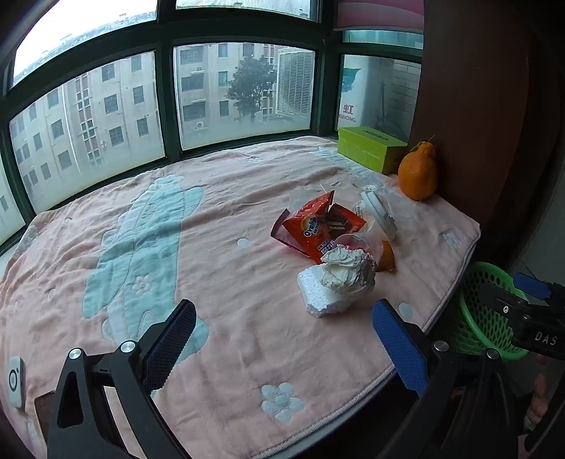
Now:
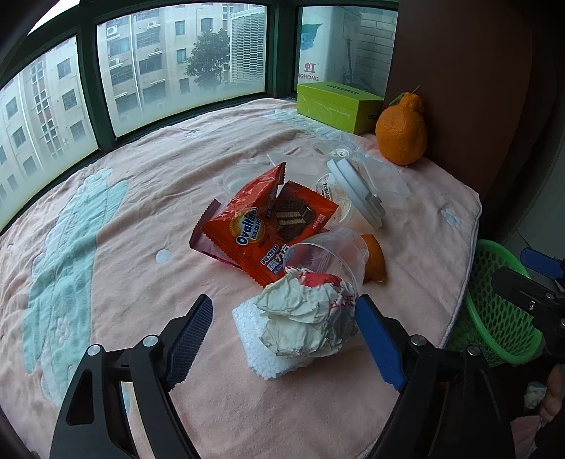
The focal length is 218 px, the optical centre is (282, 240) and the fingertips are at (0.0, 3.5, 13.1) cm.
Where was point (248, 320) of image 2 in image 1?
[309, 277]
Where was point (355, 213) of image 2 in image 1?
[377, 227]
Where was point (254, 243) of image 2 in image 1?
[315, 236]
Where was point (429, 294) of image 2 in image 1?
[425, 284]
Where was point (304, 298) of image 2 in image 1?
[348, 255]
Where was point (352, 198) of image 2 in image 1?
[376, 217]
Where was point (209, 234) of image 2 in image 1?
[287, 227]
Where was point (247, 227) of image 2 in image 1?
[311, 225]
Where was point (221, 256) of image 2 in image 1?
[291, 243]
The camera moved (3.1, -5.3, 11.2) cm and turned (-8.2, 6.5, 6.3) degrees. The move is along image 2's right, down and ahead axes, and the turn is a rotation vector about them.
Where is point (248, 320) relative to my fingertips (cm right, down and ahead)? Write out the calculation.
In image 1: (309, 277)
Lens distortion: small
Corrected for the turn = (309, 277) rotated by (8.2, -6.5, -6.3) degrees = (286, 244)
Parallax in y = 244 − 320 = -76 px
Pixels from centre = 244 − 240 = 4 px
Depth = (focal length × move down − pixels from centre × move ahead) ÷ parallax = (218 × (-5.3) − 4 × 11.2) ÷ (-76) = (-1155.4 − 44.8) ÷ (-76) = -1200.2 ÷ (-76) = 15.8 cm
Right of the camera ≈ -2.6 cm
Down from the camera ≈ 6.1 cm
From the fingertips = (right, down, depth) − fingertips = (-2.6, 6.1, 15.8) − (0.0, 3.5, 13.1) = (-2.6, 2.6, 2.7) cm
If I closed now, would that point be between the fingertips? no
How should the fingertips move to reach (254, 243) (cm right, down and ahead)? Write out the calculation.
In image 1: (315, 236)
Lens distortion: small
Corrected for the turn = (315, 236) rotated by (8.2, -6.5, -6.3) degrees = (288, 202)
Parallax in y = 202 − 243 = -41 px
Pixels from centre = 202 − 240 = -38 px
Depth = (focal length × move down − pixels from centre × move ahead) ÷ parallax = (218 × (-5.3) − (-38) × 11.2) ÷ (-41) = (-1155.4 − (-425.6)) ÷ (-41) = -729.8 ÷ (-41) = 17.8 cm
Right of the camera = (x − centre x) × depth ÷ focal length = (254 − 282) × 17.8 ÷ 218 = -2.3 cm
Down from the camera = (y − centre y) × depth ÷ focal length = (243 − 240) × 17.8 ÷ 218 = 0.2 cm
From the fingertips = (right, down, depth) − fingertips = (-2.3, 0.2, 17.8) − (0.0, 3.5, 13.1) = (-2.3, -3.3, 4.7) cm
If I closed now, would that point be between the fingertips? no
